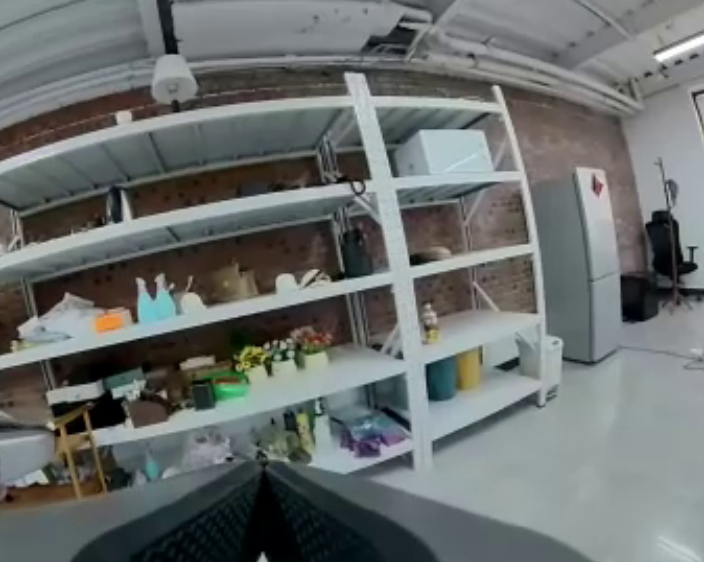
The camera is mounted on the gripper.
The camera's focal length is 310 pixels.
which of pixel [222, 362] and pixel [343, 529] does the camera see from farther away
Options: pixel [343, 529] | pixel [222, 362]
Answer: pixel [222, 362]
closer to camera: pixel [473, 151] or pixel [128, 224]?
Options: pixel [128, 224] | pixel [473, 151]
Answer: pixel [128, 224]
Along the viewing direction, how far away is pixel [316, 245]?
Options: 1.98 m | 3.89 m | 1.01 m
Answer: 1.98 m
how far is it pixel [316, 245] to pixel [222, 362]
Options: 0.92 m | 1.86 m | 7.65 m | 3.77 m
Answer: 0.92 m
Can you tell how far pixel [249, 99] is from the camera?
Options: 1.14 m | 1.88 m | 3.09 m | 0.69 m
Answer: 1.88 m
